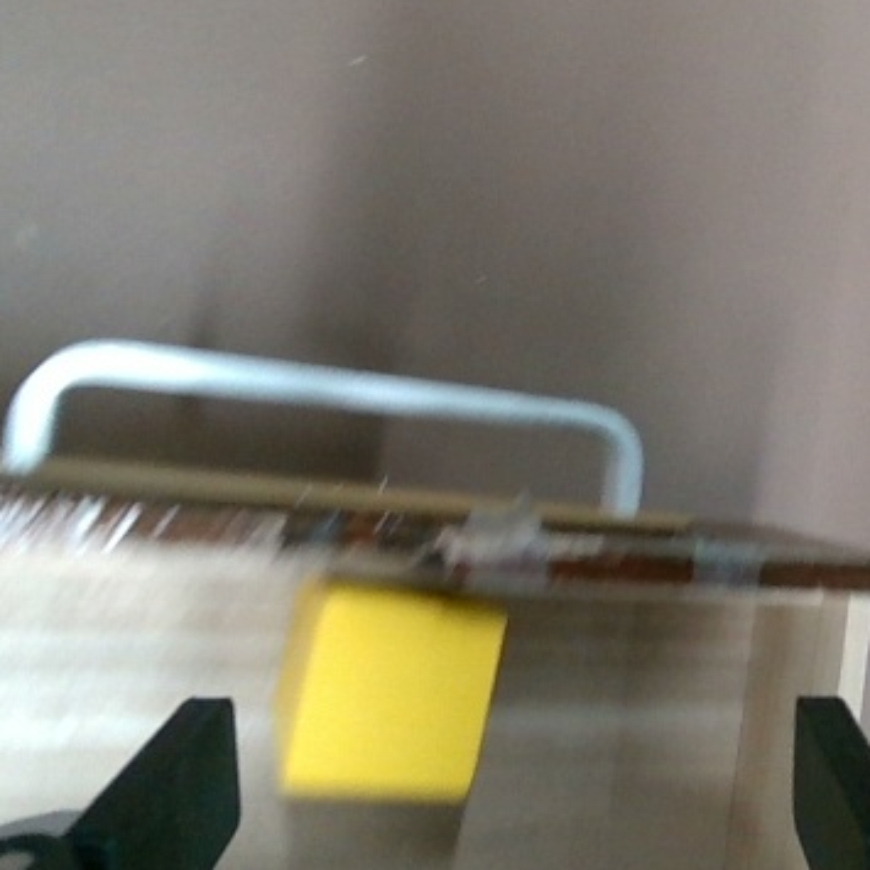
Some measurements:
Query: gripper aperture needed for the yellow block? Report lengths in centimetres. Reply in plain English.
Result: 5.6cm or so.
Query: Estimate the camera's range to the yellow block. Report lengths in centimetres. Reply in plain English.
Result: That's 24.7cm.
